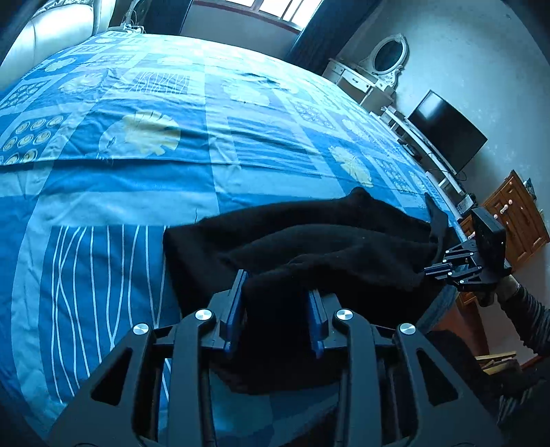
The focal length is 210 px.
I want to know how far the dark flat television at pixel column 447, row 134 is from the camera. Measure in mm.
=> 1464 mm
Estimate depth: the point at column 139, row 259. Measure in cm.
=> 14.8 cm
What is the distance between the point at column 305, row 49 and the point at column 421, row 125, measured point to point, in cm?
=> 192.1 cm
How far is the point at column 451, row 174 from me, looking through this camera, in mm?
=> 1431 mm
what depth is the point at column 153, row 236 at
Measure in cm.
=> 16.6 cm
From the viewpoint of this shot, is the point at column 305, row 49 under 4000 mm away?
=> yep
